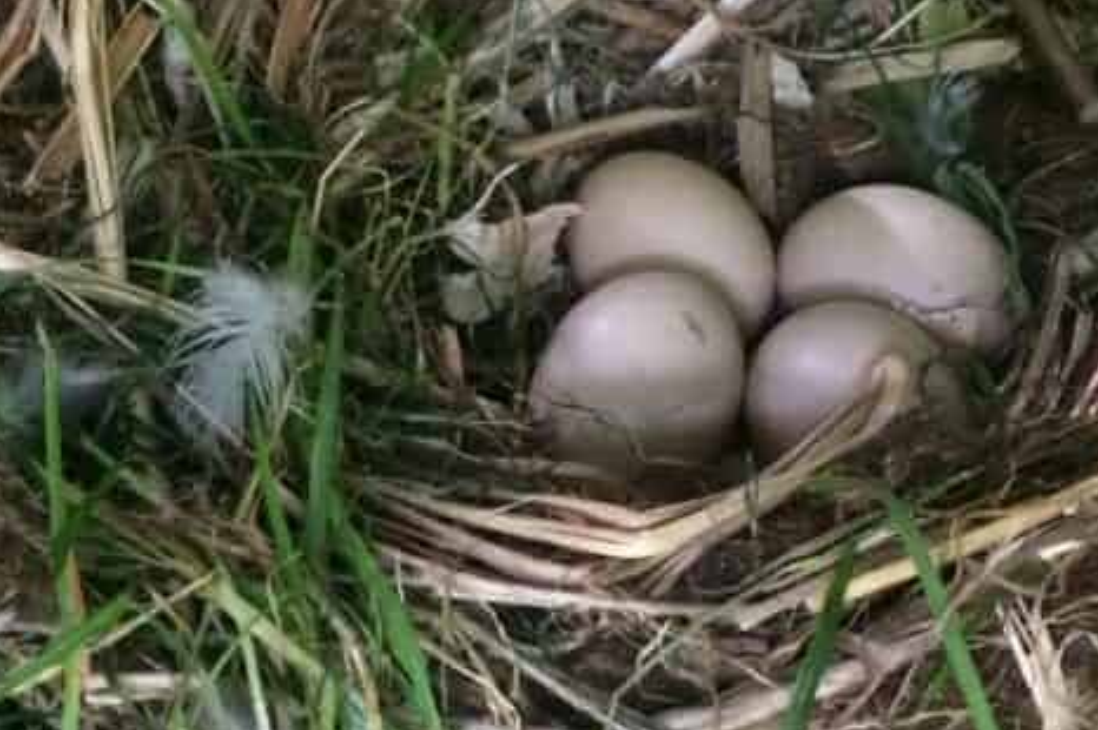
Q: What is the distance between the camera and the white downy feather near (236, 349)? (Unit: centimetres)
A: 58 cm
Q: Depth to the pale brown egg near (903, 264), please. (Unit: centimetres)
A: 62 cm
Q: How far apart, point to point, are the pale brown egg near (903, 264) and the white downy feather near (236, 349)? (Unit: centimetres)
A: 15 cm
